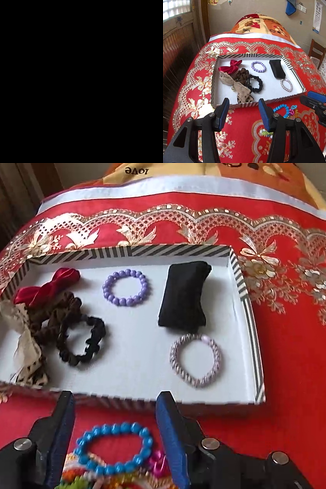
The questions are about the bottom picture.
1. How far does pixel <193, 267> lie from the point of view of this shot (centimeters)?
29.3 centimeters.
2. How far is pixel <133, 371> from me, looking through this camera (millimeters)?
245 millimeters.
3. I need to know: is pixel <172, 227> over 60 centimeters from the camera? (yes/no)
No.
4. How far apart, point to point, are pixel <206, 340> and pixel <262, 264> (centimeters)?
18.5 centimeters.
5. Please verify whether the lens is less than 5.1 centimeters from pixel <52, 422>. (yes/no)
No.
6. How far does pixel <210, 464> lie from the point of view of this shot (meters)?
0.072 meters.
